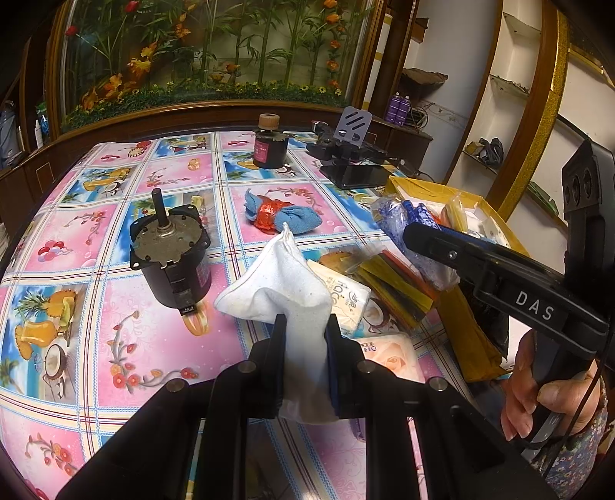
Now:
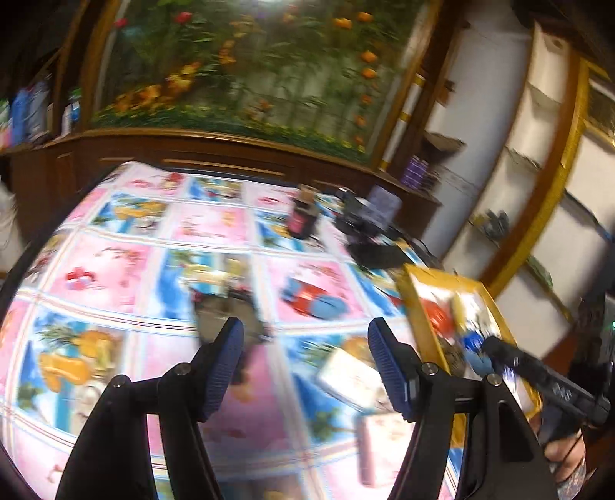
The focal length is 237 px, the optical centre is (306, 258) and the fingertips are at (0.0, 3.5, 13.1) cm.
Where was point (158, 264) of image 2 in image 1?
[121, 217]
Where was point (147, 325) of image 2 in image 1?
[107, 273]
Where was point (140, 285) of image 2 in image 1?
[103, 239]
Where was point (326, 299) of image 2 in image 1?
[294, 210]
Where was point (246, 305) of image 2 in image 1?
[191, 220]
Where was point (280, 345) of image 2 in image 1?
[243, 266]
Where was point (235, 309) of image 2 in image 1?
[176, 224]
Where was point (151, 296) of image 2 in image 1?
[112, 246]
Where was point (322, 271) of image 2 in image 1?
[293, 192]
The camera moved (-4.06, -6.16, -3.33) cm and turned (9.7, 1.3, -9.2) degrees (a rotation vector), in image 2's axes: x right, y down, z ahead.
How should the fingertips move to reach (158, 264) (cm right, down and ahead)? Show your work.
Match in image 1: (121, 217)
Lens distortion: too large to triangulate
Depth ≈ 27.6 cm
Right of the camera ≈ -20.1 cm
Down from the camera ≈ 0.8 cm
From the fingertips = (right, down, depth) − fingertips = (-20.1, 0.8, 27.6) − (0.0, 3.5, 13.1) = (-20.1, -2.7, 14.5) cm
Between the fingers? no
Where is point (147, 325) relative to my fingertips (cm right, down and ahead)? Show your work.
Match in image 1: (107, 273)
Lens distortion: too large to triangulate
Depth ≈ 20.5 cm
Right of the camera ≈ -17.1 cm
Down from the camera ≈ 7.2 cm
From the fingertips = (right, down, depth) − fingertips = (-17.1, 7.2, 20.5) − (0.0, 3.5, 13.1) = (-17.1, 3.7, 7.4) cm
Between the fingers? no
